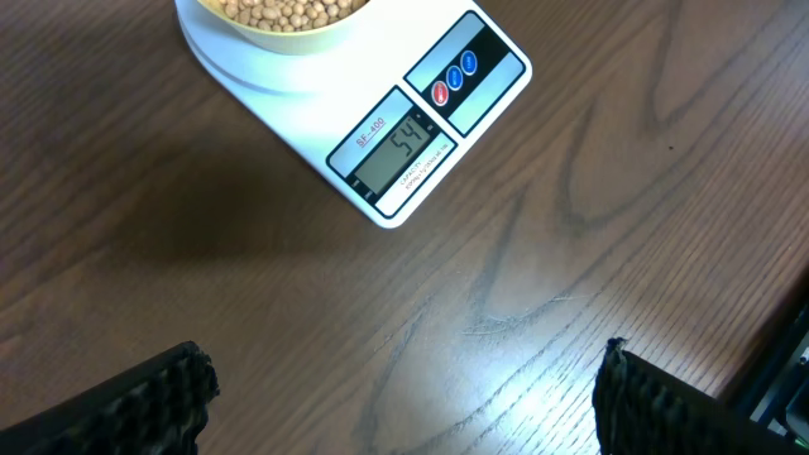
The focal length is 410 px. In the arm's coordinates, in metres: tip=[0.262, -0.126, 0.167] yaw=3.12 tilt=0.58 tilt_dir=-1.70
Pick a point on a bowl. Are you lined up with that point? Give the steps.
Bowl: pixel (296, 43)
Going straight down, the gripper lands at: (386, 311)
Error right in the image ≈ -0.052 m
Error up in the image ≈ 0.143 m
Image right, in the arm's axes = (cos(yaw), sin(yaw)) = (cos(3.12), sin(3.12)) = (-1.000, 0.022)
Image up, in the arm's axes = (-sin(yaw), cos(yaw)) = (-0.022, -1.000)
Move = error right × image right + error up × image up = -0.052 × (-1.000, 0.022) + 0.143 × (-0.022, -1.000) = (0.049, -0.144) m
Target = tip + move = (0.262, -0.126) + (0.049, -0.144) = (0.311, -0.270) m
Length of the move = √(0.049² + (-0.144)²) = 0.152 m
Lined up (within 0.02 m)? 0.152 ≥ 0.02, so no
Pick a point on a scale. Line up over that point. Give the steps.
Scale: pixel (383, 105)
Going straight down, the gripper lands at: (386, 311)
Error right in the image ≈ -0.006 m
Error up in the image ≈ 0.130 m
Image right, in the arm's axes = (cos(yaw), sin(yaw)) = (cos(3.12), sin(3.12)) = (-1.000, 0.022)
Image up, in the arm's axes = (-sin(yaw), cos(yaw)) = (-0.022, -1.000)
Move = error right × image right + error up × image up = -0.006 × (-1.000, 0.022) + 0.130 × (-0.022, -1.000) = (0.003, -0.130) m
Target = tip + move = (0.262, -0.126) + (0.003, -0.130) = (0.265, -0.256) m
Length of the move = √(0.003² + (-0.130)²) = 0.130 m
Already lined up (within 0.02 m)? 0.130 ≥ 0.02, so no
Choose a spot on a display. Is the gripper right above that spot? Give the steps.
Display: pixel (397, 151)
Going straight down, the gripper lands at: (386, 311)
Error right in the image ≈ 0.004 m
Error up in the image ≈ 0.102 m
Image right, in the arm's axes = (cos(yaw), sin(yaw)) = (cos(3.12), sin(3.12)) = (-1.000, 0.022)
Image up, in the arm's axes = (-sin(yaw), cos(yaw)) = (-0.022, -1.000)
Move = error right × image right + error up × image up = 0.004 × (-1.000, 0.022) + 0.102 × (-0.022, -1.000) = (-0.006, -0.102) m
Target = tip + move = (0.262, -0.126) + (-0.006, -0.102) = (0.256, -0.228) m
Length of the move = √((-0.006)² + (-0.102)²) = 0.102 m
Lined up (within 0.02 m)? 0.102 ≥ 0.02, so no
